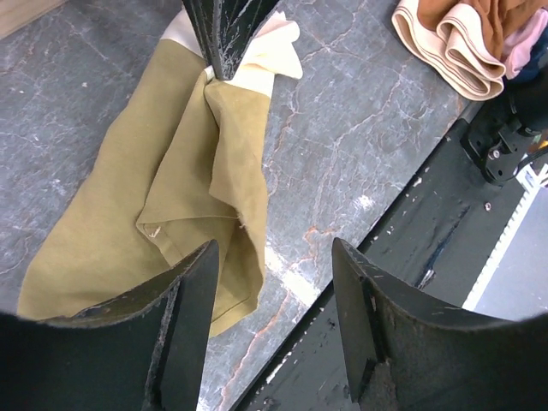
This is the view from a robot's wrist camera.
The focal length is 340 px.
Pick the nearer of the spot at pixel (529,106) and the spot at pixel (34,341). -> Closer: the spot at pixel (34,341)
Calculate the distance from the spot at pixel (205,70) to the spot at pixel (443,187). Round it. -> 24 cm
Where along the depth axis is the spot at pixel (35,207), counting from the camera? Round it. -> The depth is 19 cm.
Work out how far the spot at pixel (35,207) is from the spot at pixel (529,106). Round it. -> It comes to 43 cm.
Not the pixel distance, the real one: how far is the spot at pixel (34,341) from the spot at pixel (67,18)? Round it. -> Approximately 24 cm.
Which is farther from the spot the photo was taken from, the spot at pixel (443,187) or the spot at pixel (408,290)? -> The spot at pixel (443,187) is the more distant one.
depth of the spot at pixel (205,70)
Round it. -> Estimated at 21 cm.
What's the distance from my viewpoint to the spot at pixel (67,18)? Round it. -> The spot at pixel (67,18) sits about 21 cm away.
